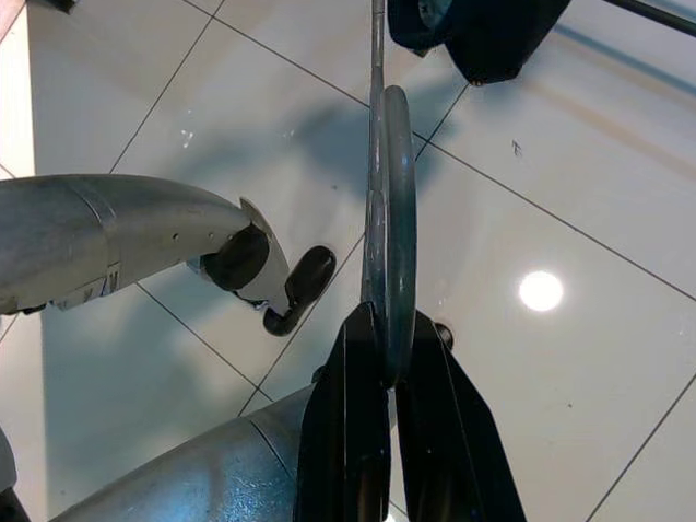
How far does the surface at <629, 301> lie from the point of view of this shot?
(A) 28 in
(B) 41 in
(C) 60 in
(A) 28 in
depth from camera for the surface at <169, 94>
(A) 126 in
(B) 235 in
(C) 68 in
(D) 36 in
(D) 36 in
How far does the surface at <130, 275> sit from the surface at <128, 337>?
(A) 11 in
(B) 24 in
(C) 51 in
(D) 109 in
(B) 24 in
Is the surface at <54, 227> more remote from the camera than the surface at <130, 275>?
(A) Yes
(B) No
(B) No
